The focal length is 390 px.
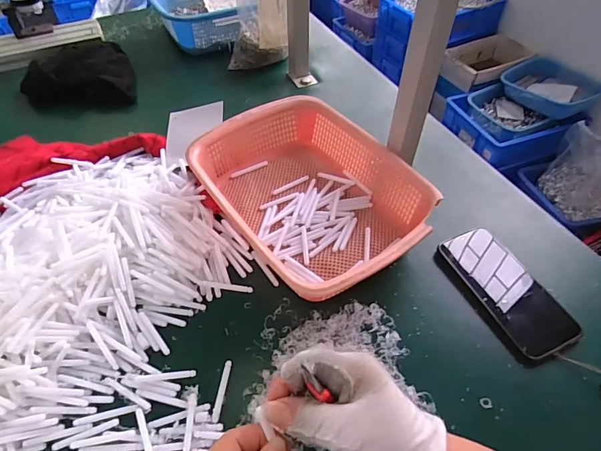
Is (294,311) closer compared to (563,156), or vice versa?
(294,311)

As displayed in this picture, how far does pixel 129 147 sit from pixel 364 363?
49.4cm

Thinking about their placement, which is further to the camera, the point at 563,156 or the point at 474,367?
the point at 563,156

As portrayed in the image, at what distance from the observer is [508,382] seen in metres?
0.398

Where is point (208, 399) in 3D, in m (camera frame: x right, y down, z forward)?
(-0.090, 0.171, 0.386)

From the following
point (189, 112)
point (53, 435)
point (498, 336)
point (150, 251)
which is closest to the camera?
point (53, 435)

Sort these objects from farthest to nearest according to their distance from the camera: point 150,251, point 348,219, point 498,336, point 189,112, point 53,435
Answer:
point 189,112 > point 348,219 > point 150,251 > point 498,336 > point 53,435

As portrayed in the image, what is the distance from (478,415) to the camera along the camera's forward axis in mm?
377

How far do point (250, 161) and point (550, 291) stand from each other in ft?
1.392

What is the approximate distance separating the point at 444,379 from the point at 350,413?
183mm

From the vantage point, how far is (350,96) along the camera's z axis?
733 mm

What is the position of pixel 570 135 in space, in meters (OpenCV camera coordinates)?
(0.815, -0.271, 1.185)

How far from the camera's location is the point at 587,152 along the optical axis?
1.146 meters

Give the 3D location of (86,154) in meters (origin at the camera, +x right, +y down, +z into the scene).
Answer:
(-0.319, -0.106, 0.586)

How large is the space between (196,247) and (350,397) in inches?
11.10

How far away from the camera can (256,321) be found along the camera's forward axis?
0.440m

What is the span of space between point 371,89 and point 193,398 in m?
0.583

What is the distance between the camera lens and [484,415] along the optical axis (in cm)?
37.6

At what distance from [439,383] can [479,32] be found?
1452mm

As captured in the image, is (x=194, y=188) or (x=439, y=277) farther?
(x=194, y=188)

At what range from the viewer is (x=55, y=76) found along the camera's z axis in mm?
708

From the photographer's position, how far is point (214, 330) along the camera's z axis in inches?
17.18

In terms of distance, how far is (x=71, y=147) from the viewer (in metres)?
0.614
